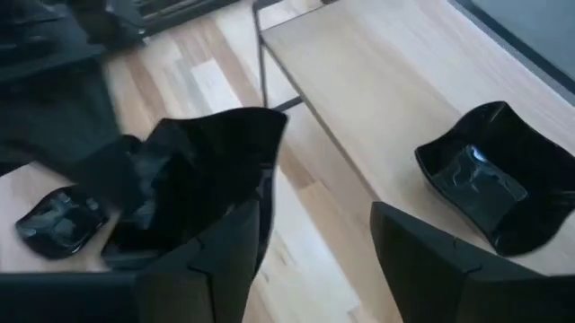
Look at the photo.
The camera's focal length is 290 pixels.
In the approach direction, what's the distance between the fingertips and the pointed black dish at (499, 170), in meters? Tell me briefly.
0.101 m from the fingertips.
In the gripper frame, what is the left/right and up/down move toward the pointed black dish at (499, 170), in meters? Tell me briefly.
Move 0.145 m to the right and 0.025 m down.
